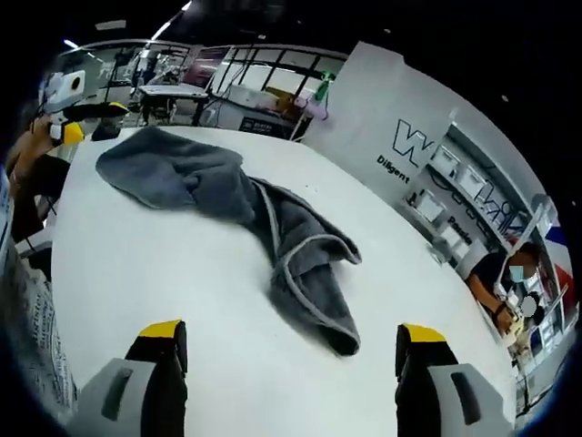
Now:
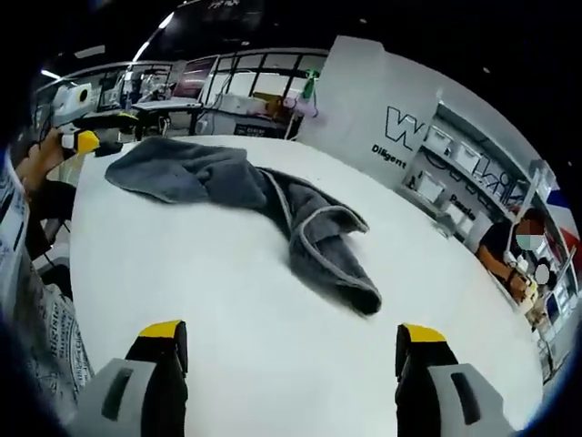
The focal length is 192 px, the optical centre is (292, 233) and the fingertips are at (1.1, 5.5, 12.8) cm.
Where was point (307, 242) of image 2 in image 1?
[290, 277]
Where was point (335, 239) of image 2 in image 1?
[323, 269]
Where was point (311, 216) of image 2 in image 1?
[299, 245]
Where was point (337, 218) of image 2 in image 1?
[328, 247]
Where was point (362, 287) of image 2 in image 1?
[340, 330]
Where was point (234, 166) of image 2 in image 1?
[224, 175]
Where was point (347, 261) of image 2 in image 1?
[332, 297]
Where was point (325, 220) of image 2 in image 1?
[314, 249]
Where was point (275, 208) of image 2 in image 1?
[264, 225]
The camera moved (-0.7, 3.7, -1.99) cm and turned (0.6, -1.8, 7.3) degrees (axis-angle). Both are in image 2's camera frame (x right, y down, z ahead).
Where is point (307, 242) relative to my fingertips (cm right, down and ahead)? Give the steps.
In image 1: (290, 277)
Lens distortion: small
Without the rotation = (290, 277) rotated by (-0.6, 1.8, -7.3) degrees = (302, 279)
Disparity in y = 279 - 242 = 37 px
Pixels from centre = 279 - 233 = 46 px
Depth = (focal length * move down - pixels from centre * move ahead) / disparity = (192 * 3.7 - 46 * (-1.99)) / 37 = (710.4 - (-91.54)) / 37 = 801.94 / 37 = 21.7 cm
Right of the camera = (x - centre x) * depth / focal length = (307 - 292) * 21.7 / 192 = 1.7 cm
Down from the camera = (y - centre y) * depth / focal length = (242 - 233) * 21.7 / 192 = 1.0 cm
Offset = (right, down, depth) - fingertips = (1.7, 1.0, 21.7) - (1.1, 5.5, 12.8) = (0.6, -4.5, 8.9) cm
Would closing now pinch that exact spot? no
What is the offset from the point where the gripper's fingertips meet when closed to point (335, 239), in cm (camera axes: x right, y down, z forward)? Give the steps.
In image 1: (323, 269)
Lens distortion: small
Without the rotation = (323, 269) rotated by (-0.6, 1.8, -7.3) degrees = (334, 267)
Disparity in y = 267 - 239 = 28 px
Pixels from centre = 267 - 233 = 34 px
Depth = (focal length * move down - pixels from centre * move ahead) / disparity = (192 * 3.7 - 34 * (-1.99)) / 28 = (710.4 - (-67.66)) / 28 = 778.06 / 28 = 27.8 cm
Right of the camera = (x - centre x) * depth / focal length = (335 - 292) * 27.8 / 192 = 6.2 cm
Down from the camera = (y - centre y) * depth / focal length = (239 - 233) * 27.8 / 192 = 0.9 cm
Offset = (right, down, depth) - fingertips = (6.2, 0.9, 27.8) - (1.1, 5.5, 12.8) = (5.1, -4.6, 15.0) cm
Would closing now pinch that exact spot? no
